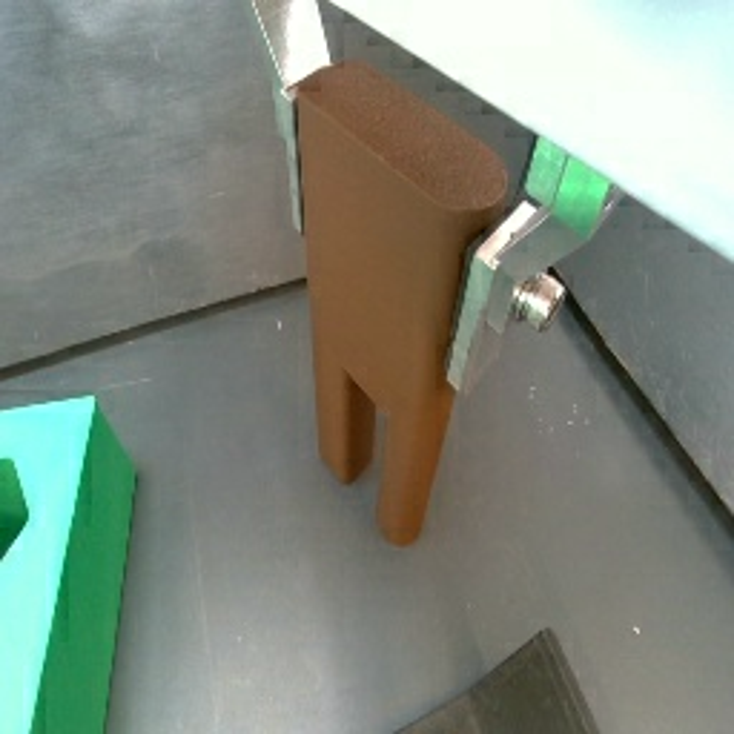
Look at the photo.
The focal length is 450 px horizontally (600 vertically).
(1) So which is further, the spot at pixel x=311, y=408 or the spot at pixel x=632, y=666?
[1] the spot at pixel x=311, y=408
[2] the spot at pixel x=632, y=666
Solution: 1
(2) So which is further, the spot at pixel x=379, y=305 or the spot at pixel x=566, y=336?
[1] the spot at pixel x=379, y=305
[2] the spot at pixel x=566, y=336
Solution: 2
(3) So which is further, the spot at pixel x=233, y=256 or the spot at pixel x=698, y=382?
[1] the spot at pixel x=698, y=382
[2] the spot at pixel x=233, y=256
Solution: 2
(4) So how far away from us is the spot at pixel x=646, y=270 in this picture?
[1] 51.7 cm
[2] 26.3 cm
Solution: 2
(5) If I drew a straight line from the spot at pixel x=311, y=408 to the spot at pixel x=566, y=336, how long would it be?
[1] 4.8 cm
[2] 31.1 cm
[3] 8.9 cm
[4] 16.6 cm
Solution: 4
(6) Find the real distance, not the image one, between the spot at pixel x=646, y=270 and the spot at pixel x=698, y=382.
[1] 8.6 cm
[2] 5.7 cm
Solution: 2
